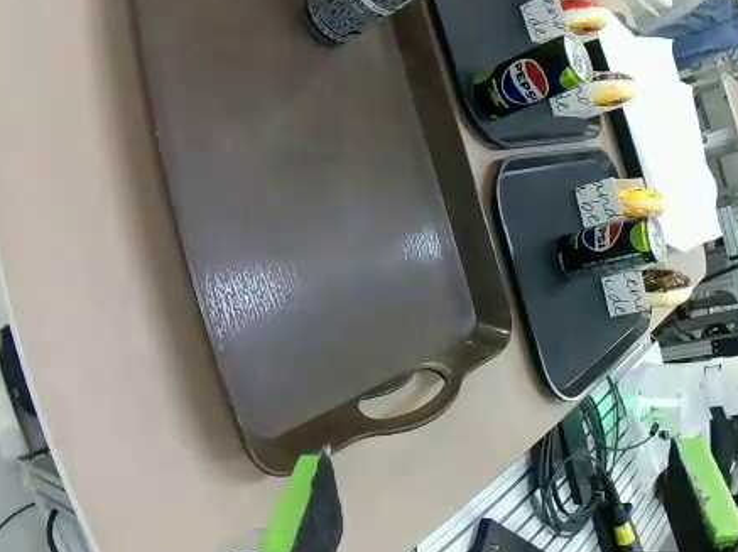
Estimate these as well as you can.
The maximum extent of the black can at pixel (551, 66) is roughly 119 mm.
